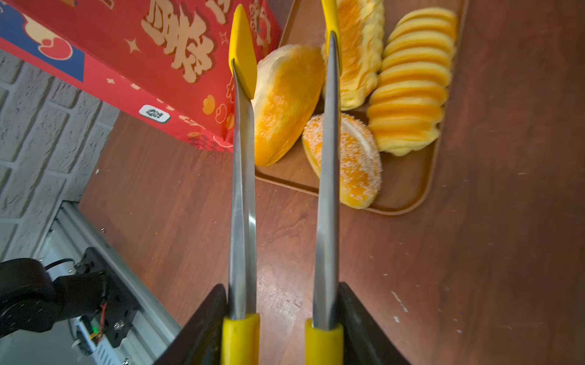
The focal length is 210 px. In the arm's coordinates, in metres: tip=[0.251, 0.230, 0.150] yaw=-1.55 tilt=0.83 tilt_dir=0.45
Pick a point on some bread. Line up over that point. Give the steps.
Bread: at (291, 70)
Going straight down, the gripper lands at: (284, 296)
Offset right in the picture: about -0.023 m, after correcting for the viewing angle (in raw pixels, the point is right of the landing spot)
Offset up in the picture: about 0.181 m
Picture right, in the arm's axes = (cos(yaw), sin(yaw)) = (cos(-1.55), sin(-1.55)) = (0.021, -1.000)
Picture up, in the arm's axes = (-sin(yaw), cos(yaw)) = (1.000, 0.021)
Move = offset right * picture right + offset up * picture up = -0.023 * (0.021, -1.000) + 0.181 * (1.000, 0.021) = (0.181, 0.027) m
Target = tip + move = (0.251, 0.230) + (0.181, 0.027) = (0.432, 0.257) m
Distance to move = sqrt(0.181^2 + 0.027^2) = 0.183 m
Lined up before the move (within 0.02 m)? 0.183 >= 0.02, so no
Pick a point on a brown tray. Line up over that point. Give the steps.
Brown tray: at (407, 171)
Going straight down, the gripper lands at: (284, 296)
Offset right in the picture: about 0.076 m
Offset up in the picture: about 0.089 m
Picture right, in the arm's axes = (cos(yaw), sin(yaw)) = (cos(-1.55), sin(-1.55)) = (0.021, -1.000)
Picture up, in the arm's axes = (-sin(yaw), cos(yaw)) = (1.000, 0.021)
Move = offset right * picture right + offset up * picture up = 0.076 * (0.021, -1.000) + 0.089 * (1.000, 0.021) = (0.091, -0.074) m
Target = tip + move = (0.251, 0.230) + (0.091, -0.074) = (0.342, 0.156) m
Distance to move = sqrt(0.091^2 + (-0.074)^2) = 0.117 m
Lined up before the move (within 0.02 m)? 0.117 >= 0.02, so no
